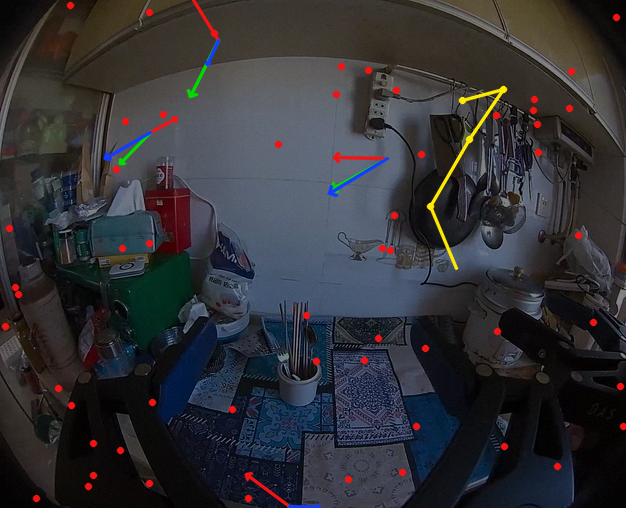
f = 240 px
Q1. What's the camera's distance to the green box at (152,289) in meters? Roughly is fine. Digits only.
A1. 0.48

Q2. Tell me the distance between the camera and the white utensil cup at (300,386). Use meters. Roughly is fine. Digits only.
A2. 0.43

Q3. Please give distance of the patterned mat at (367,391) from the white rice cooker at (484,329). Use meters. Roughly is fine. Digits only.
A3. 0.39

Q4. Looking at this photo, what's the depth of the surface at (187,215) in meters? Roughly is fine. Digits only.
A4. 0.66

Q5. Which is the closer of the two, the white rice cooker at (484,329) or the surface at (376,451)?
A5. surface at (376,451)

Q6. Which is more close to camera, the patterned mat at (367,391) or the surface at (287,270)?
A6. patterned mat at (367,391)

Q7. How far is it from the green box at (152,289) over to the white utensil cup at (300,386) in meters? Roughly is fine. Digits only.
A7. 0.41

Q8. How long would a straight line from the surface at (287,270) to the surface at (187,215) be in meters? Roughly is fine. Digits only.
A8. 0.35

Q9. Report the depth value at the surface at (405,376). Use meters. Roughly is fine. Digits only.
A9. 0.56

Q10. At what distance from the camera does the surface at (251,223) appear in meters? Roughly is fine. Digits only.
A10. 0.68

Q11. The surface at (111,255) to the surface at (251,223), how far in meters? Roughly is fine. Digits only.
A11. 0.42

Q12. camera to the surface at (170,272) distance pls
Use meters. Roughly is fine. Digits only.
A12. 0.56

